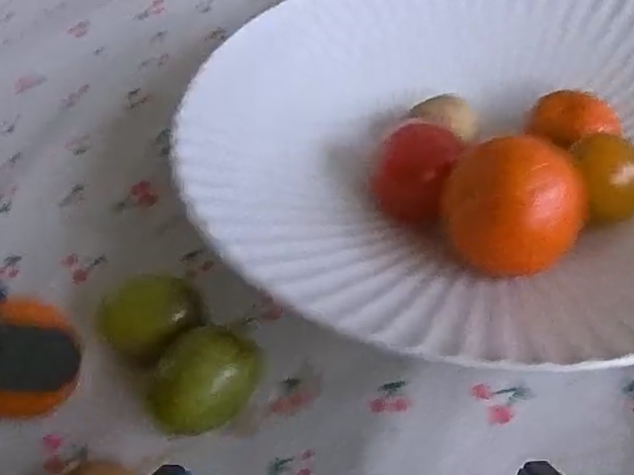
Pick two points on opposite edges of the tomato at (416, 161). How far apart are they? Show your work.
True size ≈ 3.4 cm
Edges: (394, 219), (431, 122)
Size in the image = √((431 - 394)² + (219 - 122)²) = 104 px
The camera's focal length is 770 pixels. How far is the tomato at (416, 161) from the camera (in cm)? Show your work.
Depth = focal length · true size / size in the image = 770 · 3.4 / 104 = 25.2 cm
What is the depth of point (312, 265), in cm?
21.7
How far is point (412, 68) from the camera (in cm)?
29.9
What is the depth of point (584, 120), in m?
0.253
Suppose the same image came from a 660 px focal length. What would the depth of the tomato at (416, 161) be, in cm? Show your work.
Depth = focal length · true size / size in the image = 660 · 3.4 / 104 = 21.6 cm
